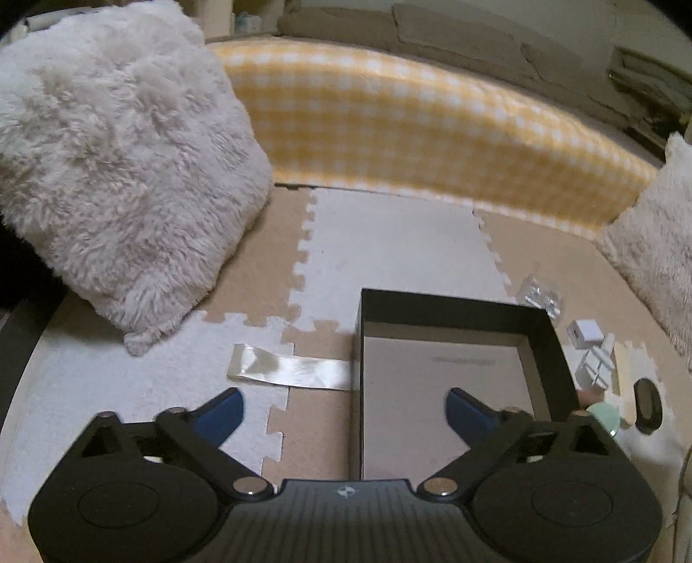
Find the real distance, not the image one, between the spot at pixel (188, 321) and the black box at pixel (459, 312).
around 28.0 cm
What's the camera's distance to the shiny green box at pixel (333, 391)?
no shiny green box in this image
